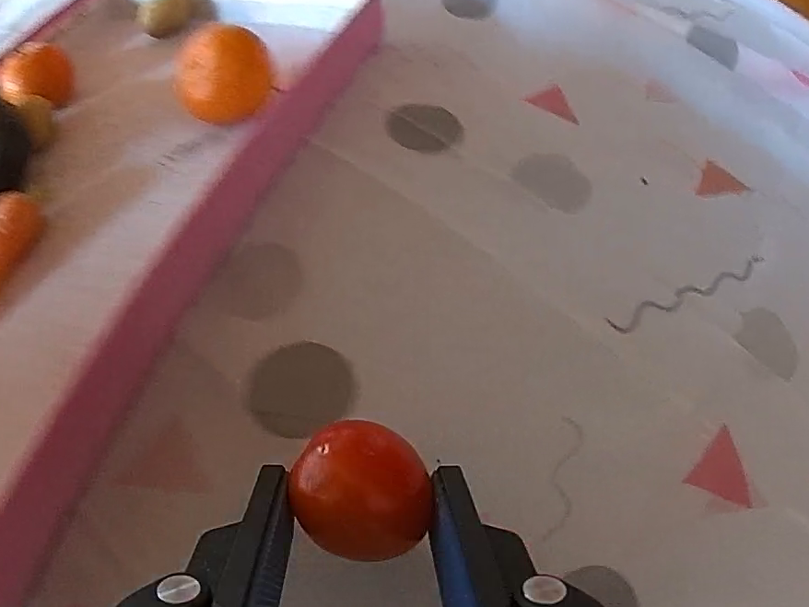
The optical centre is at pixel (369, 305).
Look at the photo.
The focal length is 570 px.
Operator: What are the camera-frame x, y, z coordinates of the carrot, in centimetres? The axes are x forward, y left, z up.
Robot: (17.9, 12.9, 3.9)
